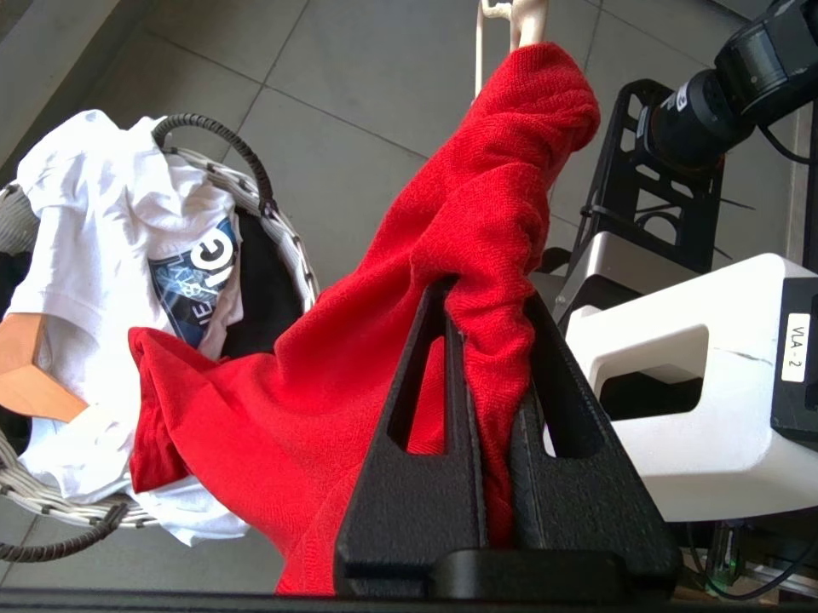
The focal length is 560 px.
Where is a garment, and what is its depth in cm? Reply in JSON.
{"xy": [135, 262], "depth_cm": 54.9}
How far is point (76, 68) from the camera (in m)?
0.866
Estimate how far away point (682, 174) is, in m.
0.631
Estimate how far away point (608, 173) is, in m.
0.607
